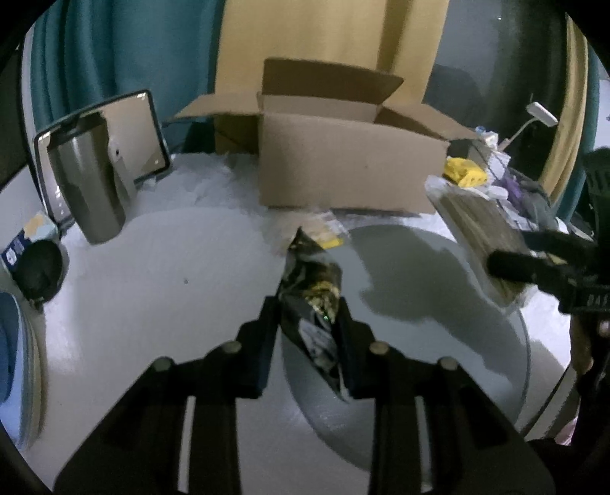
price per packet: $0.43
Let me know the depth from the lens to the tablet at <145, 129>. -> 299 mm
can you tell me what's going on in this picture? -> a black gripper is holding a dark shiny packet over a white table, with an open cardboard box, a metal tumbler and some other clutter around it, and another gripper at the right holding a clear-wrapped item.
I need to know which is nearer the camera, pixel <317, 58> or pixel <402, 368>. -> Pixel <402, 368>
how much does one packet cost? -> one packet costs $0.43.
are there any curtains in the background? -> yes, there are curtains hanging behind the table.
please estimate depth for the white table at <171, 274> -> 209 mm
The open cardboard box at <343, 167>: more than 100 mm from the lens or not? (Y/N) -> Y
